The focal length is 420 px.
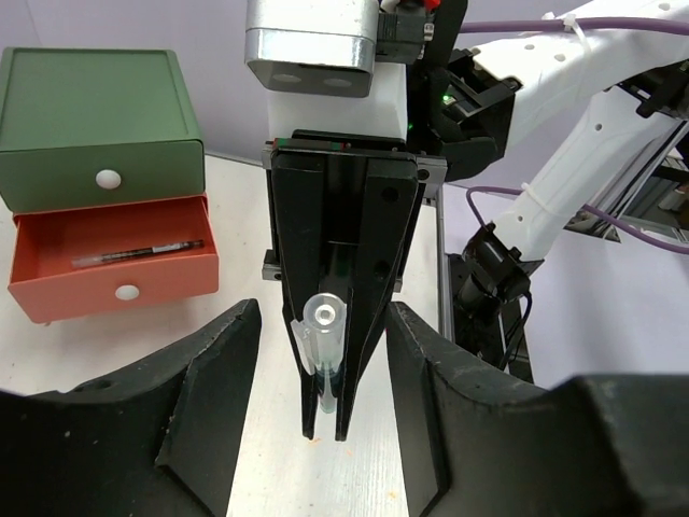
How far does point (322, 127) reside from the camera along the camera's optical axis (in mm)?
180

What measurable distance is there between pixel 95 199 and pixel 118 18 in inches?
16.80

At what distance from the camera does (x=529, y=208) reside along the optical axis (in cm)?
47.9

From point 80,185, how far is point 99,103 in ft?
0.31

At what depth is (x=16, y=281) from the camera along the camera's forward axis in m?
0.38

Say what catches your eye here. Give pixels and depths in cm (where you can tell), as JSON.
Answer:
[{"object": "clear cap", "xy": [325, 319]}, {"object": "green top drawer", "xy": [102, 129], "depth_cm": 40.4}]

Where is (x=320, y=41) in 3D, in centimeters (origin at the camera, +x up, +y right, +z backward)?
(6.9, -0.5, -13.1)

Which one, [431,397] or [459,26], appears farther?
[459,26]

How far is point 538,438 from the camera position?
0.04 metres

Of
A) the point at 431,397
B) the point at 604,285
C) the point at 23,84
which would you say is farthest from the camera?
the point at 604,285

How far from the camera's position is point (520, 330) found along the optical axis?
0.60 metres

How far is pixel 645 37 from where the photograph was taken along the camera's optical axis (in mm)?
301

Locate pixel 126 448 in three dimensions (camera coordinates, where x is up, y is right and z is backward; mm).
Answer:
(-26, -29, -59)

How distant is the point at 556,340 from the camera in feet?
2.02

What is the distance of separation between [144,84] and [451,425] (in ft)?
1.71

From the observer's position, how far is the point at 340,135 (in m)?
0.18

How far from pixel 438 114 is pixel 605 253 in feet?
2.22

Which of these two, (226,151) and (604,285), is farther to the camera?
(226,151)
